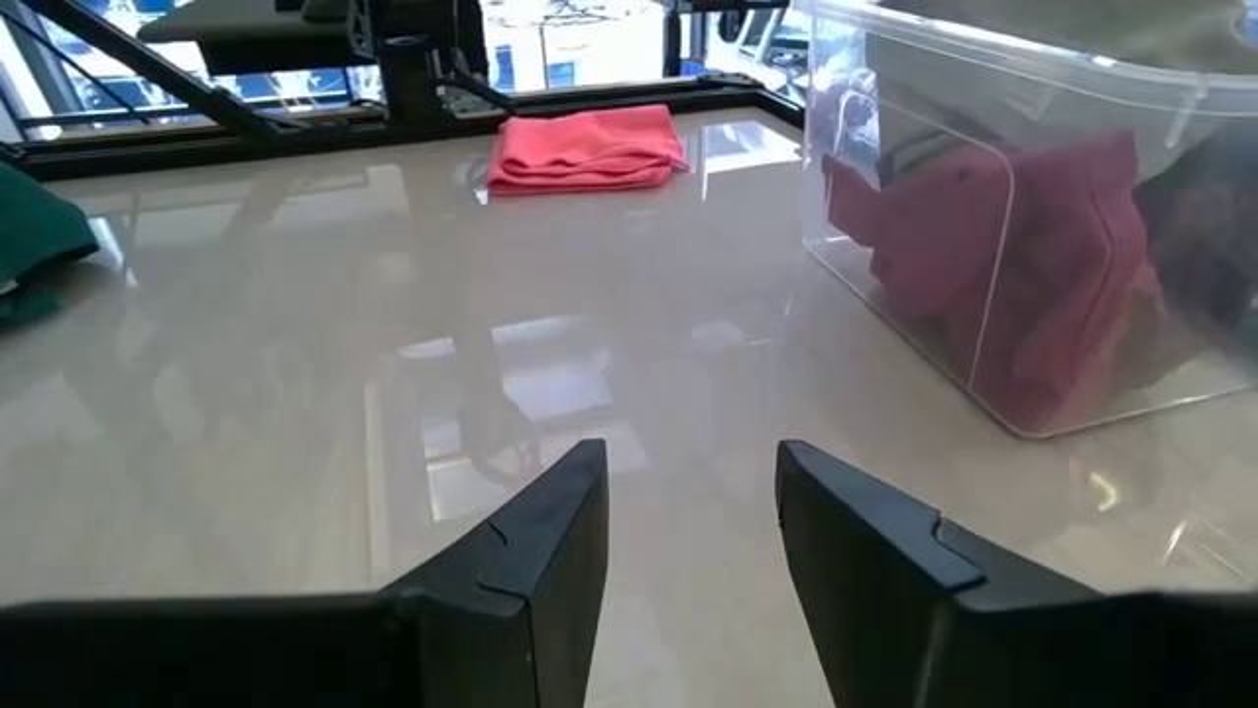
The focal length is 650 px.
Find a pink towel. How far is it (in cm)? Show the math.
Pixel: (592, 150)
Edges: (492, 161), (679, 143)
Span in the image = √((679 - 492)² + (161 - 143)²) = 188 px
Real span ≈ 16.4 cm
Distance = focal length · real span / span in the image = 650 · 16.4 / 188 = 56.7 cm
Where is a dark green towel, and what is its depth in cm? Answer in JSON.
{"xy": [46, 235], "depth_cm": 36.4}
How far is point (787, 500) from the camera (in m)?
0.103
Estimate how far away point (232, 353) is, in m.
0.335
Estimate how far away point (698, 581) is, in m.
0.226
